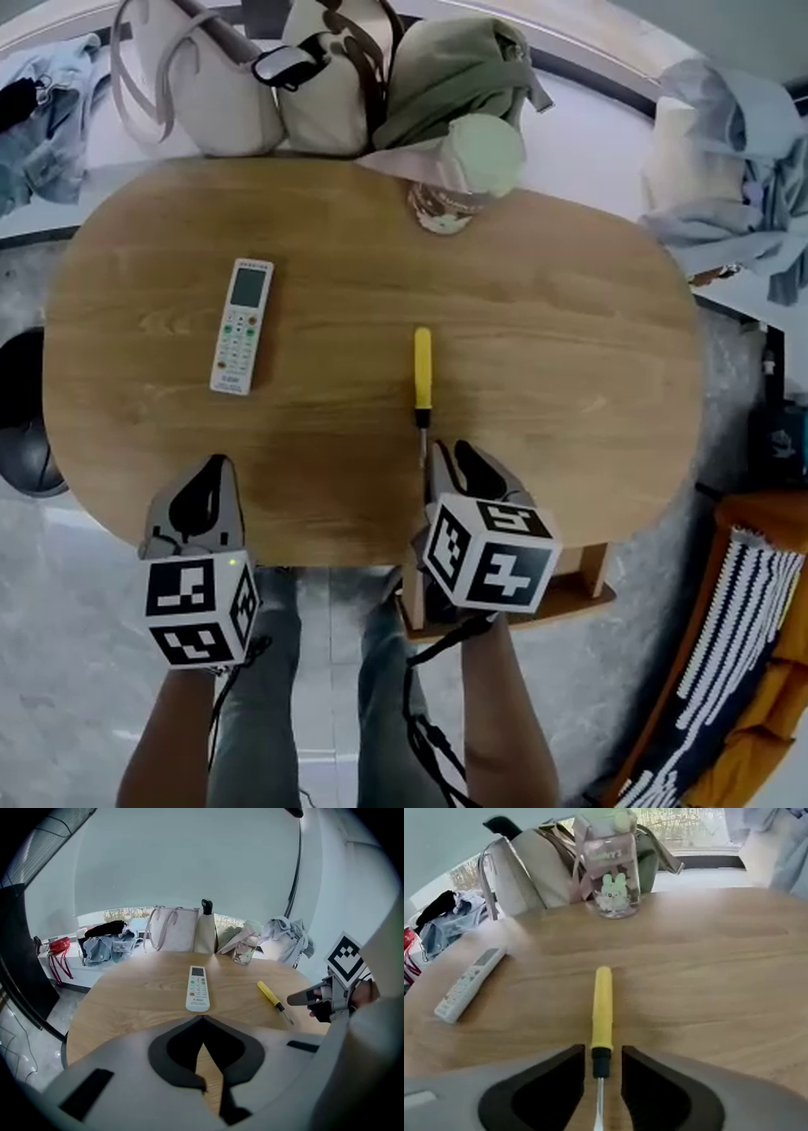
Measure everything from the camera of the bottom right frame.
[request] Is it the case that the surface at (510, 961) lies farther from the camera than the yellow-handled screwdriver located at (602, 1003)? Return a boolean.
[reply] true
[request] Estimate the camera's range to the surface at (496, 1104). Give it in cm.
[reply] approx. 4.6cm
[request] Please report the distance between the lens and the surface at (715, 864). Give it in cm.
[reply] approx. 52.6cm
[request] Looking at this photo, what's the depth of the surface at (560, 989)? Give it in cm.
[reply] approx. 20.3cm
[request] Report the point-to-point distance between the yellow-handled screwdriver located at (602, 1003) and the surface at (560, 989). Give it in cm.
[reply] approx. 6.5cm
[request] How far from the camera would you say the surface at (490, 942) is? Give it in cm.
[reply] approx. 32.7cm
